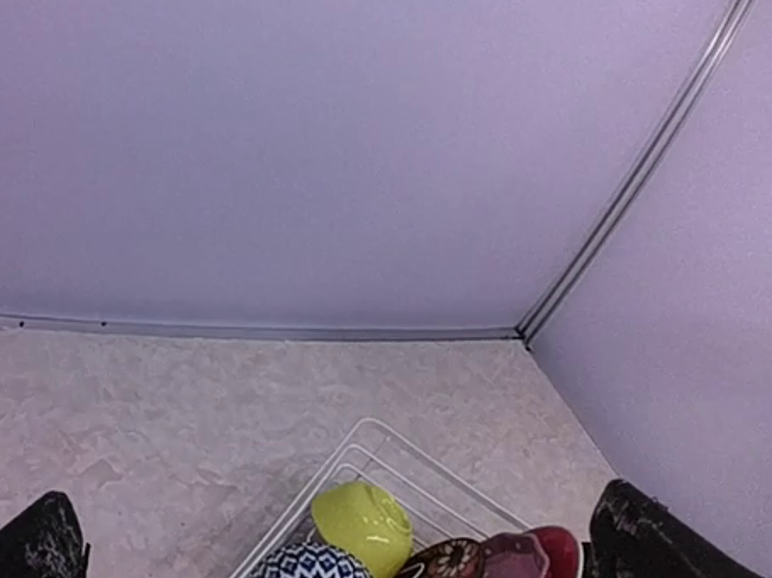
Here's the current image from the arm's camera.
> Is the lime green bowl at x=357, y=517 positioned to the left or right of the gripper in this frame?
right
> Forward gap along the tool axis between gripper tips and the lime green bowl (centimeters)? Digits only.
26.0
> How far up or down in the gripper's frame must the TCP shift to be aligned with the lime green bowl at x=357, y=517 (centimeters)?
34.9 down
